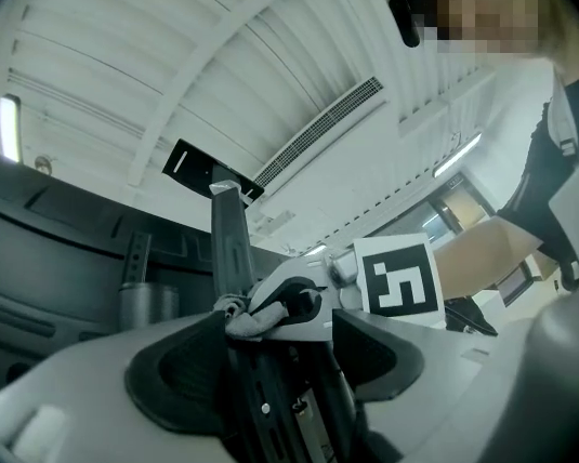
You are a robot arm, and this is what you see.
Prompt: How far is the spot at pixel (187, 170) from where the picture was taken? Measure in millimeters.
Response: 344mm or so.

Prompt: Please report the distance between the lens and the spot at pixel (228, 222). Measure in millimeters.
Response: I'd estimate 263mm.

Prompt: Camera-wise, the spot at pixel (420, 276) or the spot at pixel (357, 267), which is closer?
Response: The spot at pixel (420, 276) is nearer the lens.

